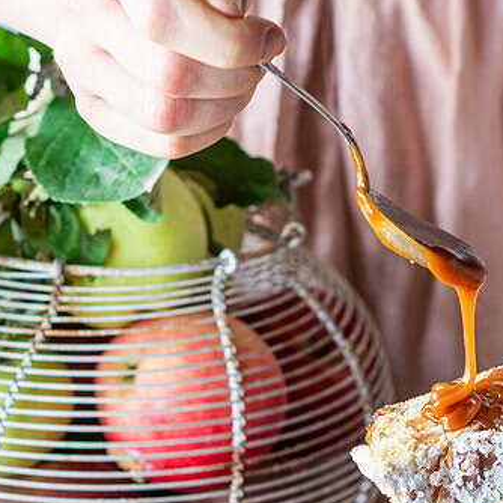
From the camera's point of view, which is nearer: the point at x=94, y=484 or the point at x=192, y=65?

the point at x=192, y=65

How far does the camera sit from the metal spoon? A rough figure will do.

0.98 metres

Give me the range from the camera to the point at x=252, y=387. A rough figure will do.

1.12 metres

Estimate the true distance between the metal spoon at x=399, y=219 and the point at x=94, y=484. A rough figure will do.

0.23 metres

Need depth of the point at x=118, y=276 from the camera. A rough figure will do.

1.11 metres

